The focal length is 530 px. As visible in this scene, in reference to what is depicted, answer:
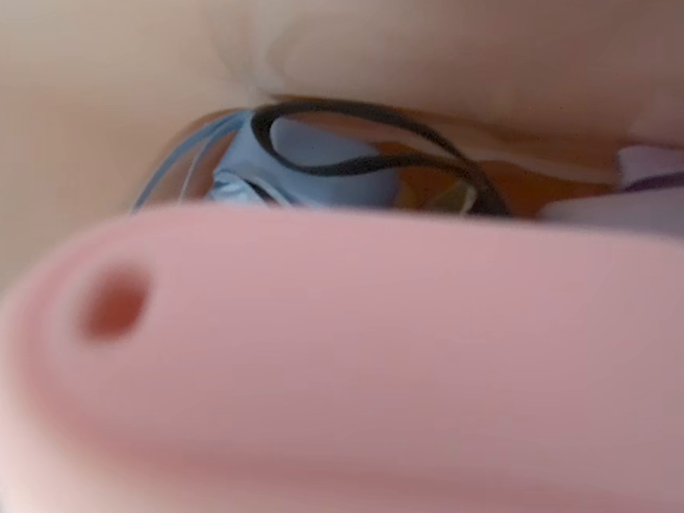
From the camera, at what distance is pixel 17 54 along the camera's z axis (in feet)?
0.335

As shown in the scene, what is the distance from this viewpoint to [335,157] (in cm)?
13.5

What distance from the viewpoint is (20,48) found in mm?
102

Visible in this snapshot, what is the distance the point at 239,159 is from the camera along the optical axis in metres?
0.135

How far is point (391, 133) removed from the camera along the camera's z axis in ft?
0.452

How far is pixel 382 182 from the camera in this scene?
0.135 m
